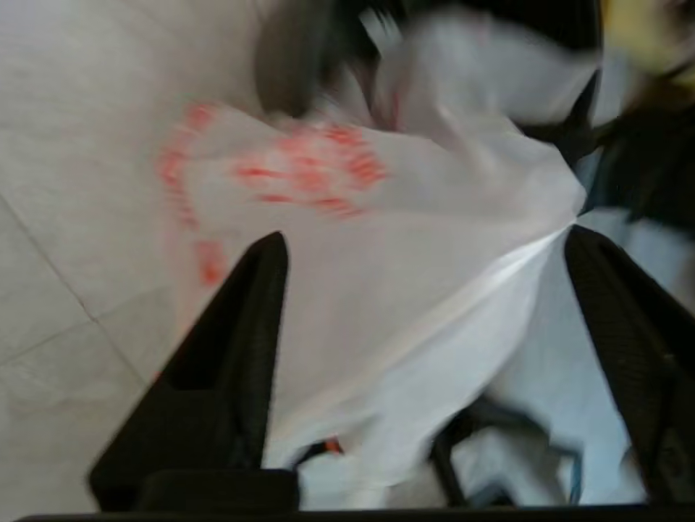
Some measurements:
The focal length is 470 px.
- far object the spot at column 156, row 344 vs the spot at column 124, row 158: The spot at column 156, row 344.
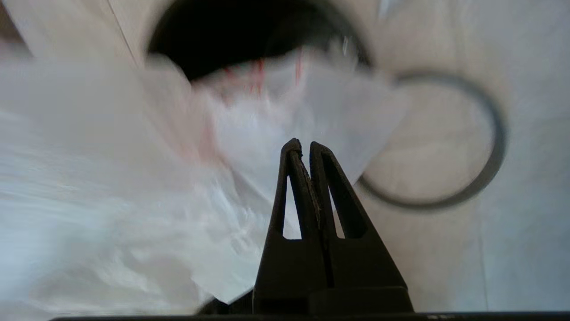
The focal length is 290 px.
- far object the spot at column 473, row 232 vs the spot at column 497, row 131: The spot at column 473, row 232.
